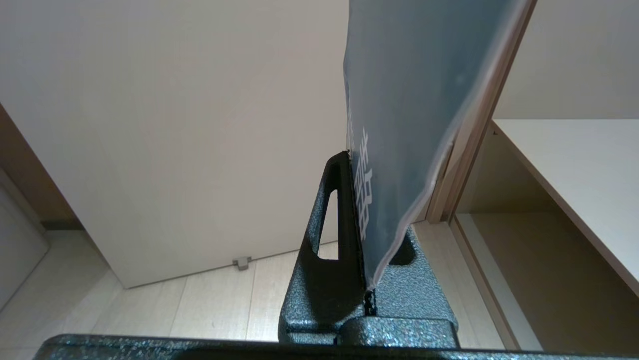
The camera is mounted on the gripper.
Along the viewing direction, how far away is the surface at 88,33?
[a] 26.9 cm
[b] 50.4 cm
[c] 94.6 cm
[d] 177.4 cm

b

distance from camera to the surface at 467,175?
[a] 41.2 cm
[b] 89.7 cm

b

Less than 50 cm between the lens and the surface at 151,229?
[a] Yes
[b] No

b

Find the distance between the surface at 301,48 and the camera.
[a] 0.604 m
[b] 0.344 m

a

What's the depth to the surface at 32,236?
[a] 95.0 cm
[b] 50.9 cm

a

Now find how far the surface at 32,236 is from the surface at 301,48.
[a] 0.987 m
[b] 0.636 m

a

